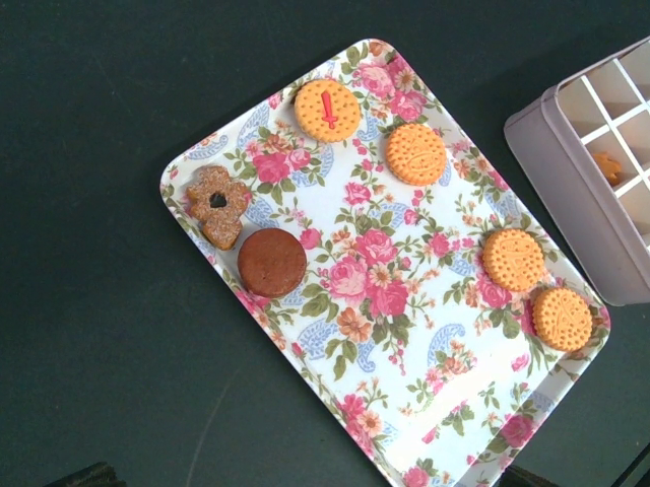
Prompt: Is pixel (396, 422) nearer the camera than pixel (29, 395), or is it the reverse?
Response: pixel (29, 395)

Prompt: Which one is deeper in the image, pixel (194, 53) or pixel (589, 37)?
Response: pixel (589, 37)

Prompt: depth of pixel (152, 171)
No need to be exact.
Response: 0.29m

Prompt: Give me the range from the camera to pixel (311, 335). No need to be exact.
Response: 0.29m

Prompt: Let me check the distance from pixel (311, 335) to pixel (194, 53). No need to be exact.
Response: 0.22m

Prompt: Pixel (337, 360) — depth? No need to be exact.
Response: 0.29m

